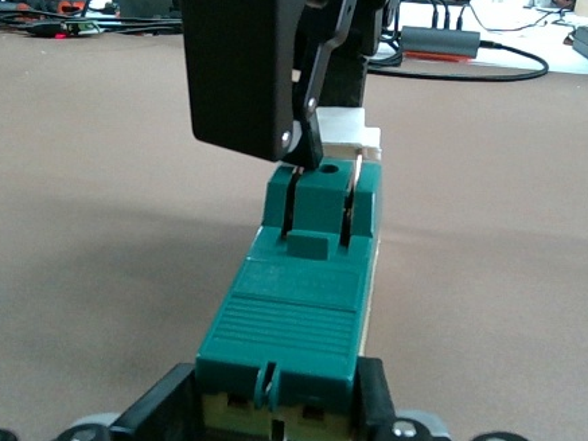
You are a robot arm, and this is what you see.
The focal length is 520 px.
Guess how far the surface at (37,94) is from the lens. -> 17.5 inches
Can you tell me which is farther away, the surface at (26,156) or the surface at (300,110)? -> the surface at (26,156)
Measure how far the surface at (37,94) and the surface at (398,340) are from each other. -> 15.3 inches
What's the spatial distance between the surface at (209,304) and the surface at (26,156)? -> 7.7 inches
i need the depth for the surface at (209,304) -> 8.1 inches
